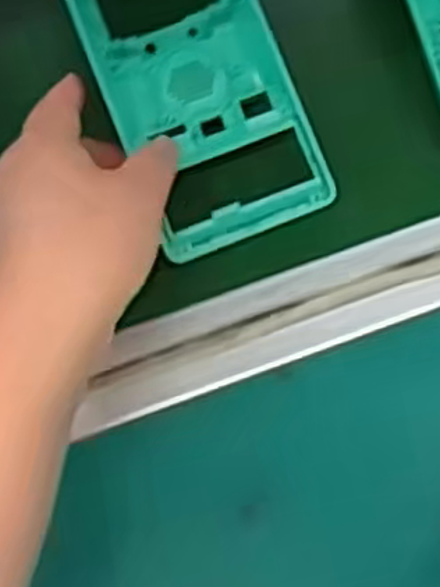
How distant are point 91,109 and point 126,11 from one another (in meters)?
0.122

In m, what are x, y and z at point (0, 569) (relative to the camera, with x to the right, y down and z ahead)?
(-0.065, 0.081, 0.299)

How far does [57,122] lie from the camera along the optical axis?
1.263ft

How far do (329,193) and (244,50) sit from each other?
0.274 feet

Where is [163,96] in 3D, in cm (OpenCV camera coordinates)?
(-2.6, -9.1, 43.5)

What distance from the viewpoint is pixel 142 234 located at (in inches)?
14.08

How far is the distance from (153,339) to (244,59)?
0.139 meters

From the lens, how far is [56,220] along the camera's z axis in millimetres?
338

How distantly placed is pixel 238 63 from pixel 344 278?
0.381 ft

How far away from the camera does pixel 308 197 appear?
0.417 metres

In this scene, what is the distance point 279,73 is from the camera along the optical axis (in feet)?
1.373

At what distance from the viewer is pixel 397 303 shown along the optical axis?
1.292 feet

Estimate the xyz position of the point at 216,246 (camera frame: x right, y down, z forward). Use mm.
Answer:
(-1, -21, 418)

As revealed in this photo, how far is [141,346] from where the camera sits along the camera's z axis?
1.326ft

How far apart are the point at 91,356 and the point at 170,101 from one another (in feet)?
0.484

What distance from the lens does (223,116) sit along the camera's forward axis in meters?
0.427

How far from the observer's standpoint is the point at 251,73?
439mm
